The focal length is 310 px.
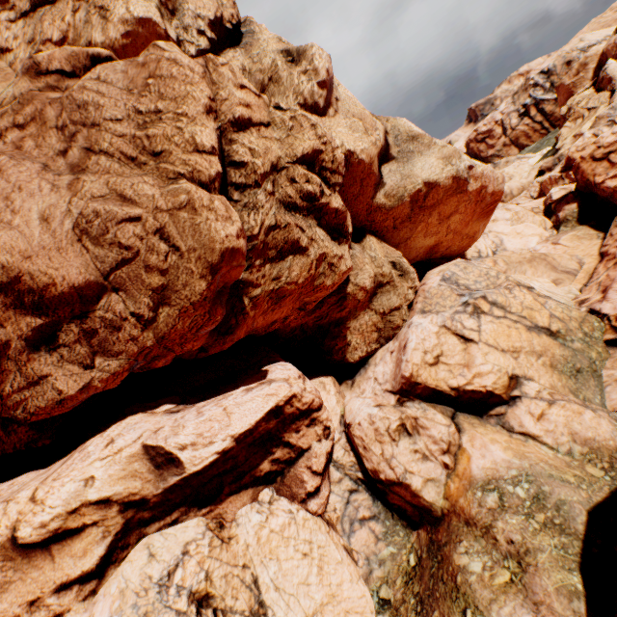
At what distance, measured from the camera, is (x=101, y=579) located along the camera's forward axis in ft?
24.9

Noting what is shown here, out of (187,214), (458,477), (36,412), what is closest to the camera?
(187,214)

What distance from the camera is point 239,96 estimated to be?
8664mm

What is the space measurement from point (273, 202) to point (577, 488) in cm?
1116

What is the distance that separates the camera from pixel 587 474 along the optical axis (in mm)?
8094

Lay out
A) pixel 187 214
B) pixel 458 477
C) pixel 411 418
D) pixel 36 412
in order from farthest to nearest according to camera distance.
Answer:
pixel 411 418, pixel 458 477, pixel 36 412, pixel 187 214

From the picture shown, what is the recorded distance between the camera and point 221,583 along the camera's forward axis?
822 centimetres

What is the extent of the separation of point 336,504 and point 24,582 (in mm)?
8970

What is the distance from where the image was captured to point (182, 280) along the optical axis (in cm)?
750

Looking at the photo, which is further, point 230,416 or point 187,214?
point 230,416

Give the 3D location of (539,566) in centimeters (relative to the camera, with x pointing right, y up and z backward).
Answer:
(514, -574, -687)

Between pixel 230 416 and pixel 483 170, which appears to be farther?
pixel 483 170

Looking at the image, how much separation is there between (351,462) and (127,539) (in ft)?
25.0

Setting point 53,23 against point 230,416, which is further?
point 53,23

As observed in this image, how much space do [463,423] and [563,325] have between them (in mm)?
5505

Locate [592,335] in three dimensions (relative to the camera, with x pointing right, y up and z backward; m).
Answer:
(10.61, -1.03, -11.53)

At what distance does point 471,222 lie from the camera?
14797mm

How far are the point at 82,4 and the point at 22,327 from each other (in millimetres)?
11682

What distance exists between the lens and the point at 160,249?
727 centimetres

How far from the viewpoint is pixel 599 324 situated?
11727mm

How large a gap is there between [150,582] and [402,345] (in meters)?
10.2

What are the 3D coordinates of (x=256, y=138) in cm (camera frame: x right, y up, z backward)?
(-151, 499, -905)

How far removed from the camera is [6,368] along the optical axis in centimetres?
734
